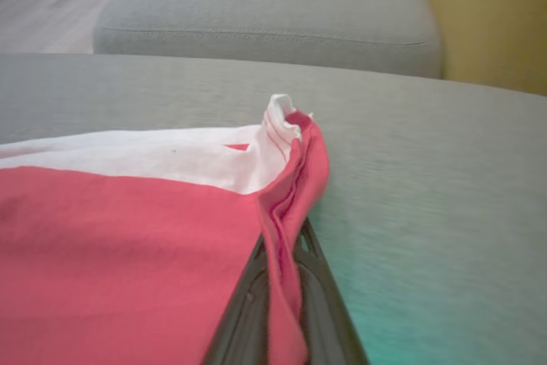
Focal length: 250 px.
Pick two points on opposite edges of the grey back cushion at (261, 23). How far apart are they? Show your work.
Actual size ≈ 54.8 cm
Endpoints: (102, 12), (438, 36)
Apparent size = √((438 − 102)² + (36 − 12)²) = 337 px
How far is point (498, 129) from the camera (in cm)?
19.9
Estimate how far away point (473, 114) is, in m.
0.21
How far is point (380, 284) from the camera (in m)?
0.12
